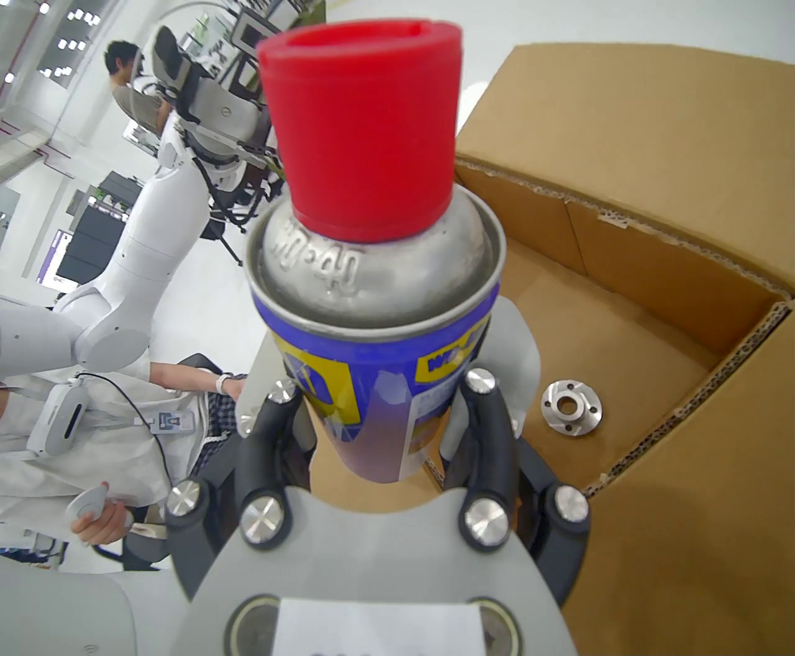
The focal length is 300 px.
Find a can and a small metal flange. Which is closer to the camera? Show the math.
Can: at (372, 310), depth ≈ 6.1 cm
Small metal flange: at (569, 407), depth ≈ 30.6 cm
Depths: 6.1 < 30.6
Closer to the camera: can
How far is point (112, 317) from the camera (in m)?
0.398
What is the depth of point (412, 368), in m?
0.070
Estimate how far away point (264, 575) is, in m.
0.049
